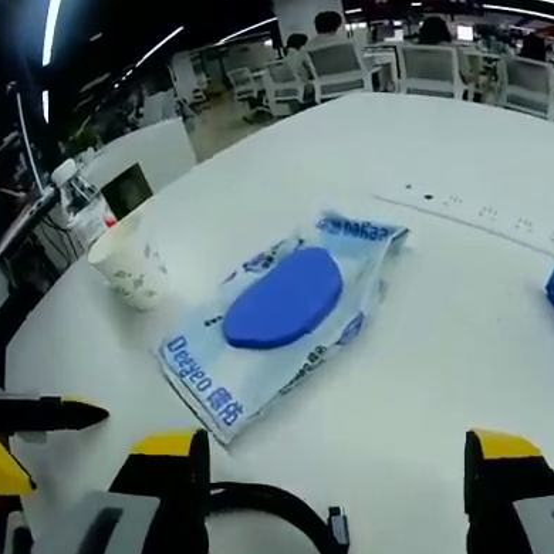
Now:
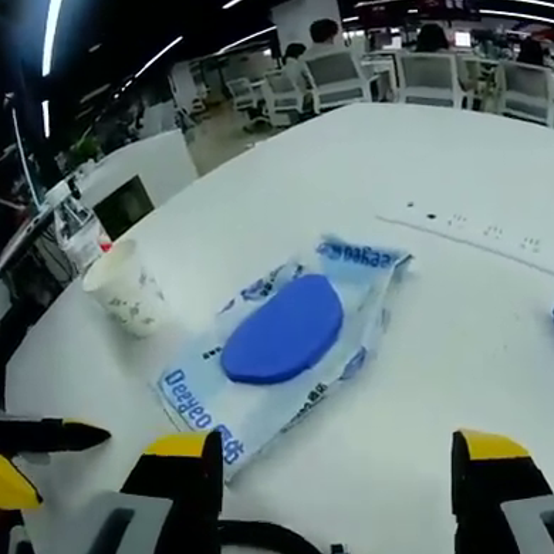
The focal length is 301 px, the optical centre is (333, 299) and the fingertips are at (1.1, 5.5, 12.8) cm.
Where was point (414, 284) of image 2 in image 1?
[410, 258]
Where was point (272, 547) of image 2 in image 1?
[269, 510]
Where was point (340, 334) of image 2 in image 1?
[338, 301]
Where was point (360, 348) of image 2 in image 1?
[357, 313]
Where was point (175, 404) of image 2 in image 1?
[176, 369]
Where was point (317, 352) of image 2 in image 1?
[316, 318]
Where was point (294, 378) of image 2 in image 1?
[294, 342]
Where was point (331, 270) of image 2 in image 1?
[331, 244]
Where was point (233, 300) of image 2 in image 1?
[235, 272]
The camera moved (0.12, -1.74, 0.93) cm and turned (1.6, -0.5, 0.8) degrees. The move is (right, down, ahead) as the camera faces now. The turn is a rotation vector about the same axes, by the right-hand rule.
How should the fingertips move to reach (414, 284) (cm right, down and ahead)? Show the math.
Same point in image 1: (410, 258)
Lens distortion: small
Corrected for the turn = (410, 258) rotated by (-1.6, 0.5, -0.8) degrees = (412, 265)
Parallax in y = 265 − 284 = -19 px
Pixels from centre = 265 − 299 = -34 px
Depth = (focal length × move down − pixels from centre × move ahead) / parallax = (301 × (-1.74) − (-34) × 0.93) / (-19) = (-523.74 − (-31.62)) / (-19) = -492.12 / (-19) = 25.9 cm
Right of the camera = (x − centre x) × depth / focal length = (414 − 333) × 25.9 / 301 = 7.0 cm
Down from the camera = (y − centre y) × depth / focal length = (284 − 299) × 25.9 / 301 = -1.3 cm
Offset = (right, down, depth) − fingertips = (7.0, -1.3, 25.9) − (1.1, 5.5, 12.8) = (5.9, -6.8, 13.1) cm
Would closing now pinch that exact spot? no
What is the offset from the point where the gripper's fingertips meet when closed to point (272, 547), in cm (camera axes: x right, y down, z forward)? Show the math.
Same point in image 1: (269, 510)
Lens distortion: too large to triangulate
Depth by eye ≈ 13.3 cm
Right of the camera ≈ -3.8 cm
Down from the camera ≈ 15.1 cm
Offset = (right, down, depth) − fingertips = (-3.8, 15.1, 13.3) − (1.1, 5.5, 12.8) = (-4.9, 9.6, 0.5) cm
Would closing now pinch that exact spot? no
